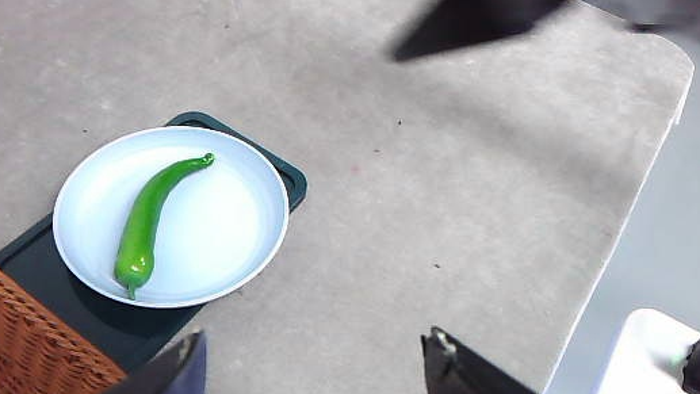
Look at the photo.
For alignment with the plate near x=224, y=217, would you move the gripper left or right? Tell me briefly.
Hmm, left.
In the left-right direction, how far is the pepper from the fingers (centimetres)? Tell me briefly.
About 14.7 cm left.
how far forward along the gripper's pointing direction is the pepper relative to the finger tips
Answer in centimetres. Tell me briefly.
Roughly 33.7 cm ahead of the tips.
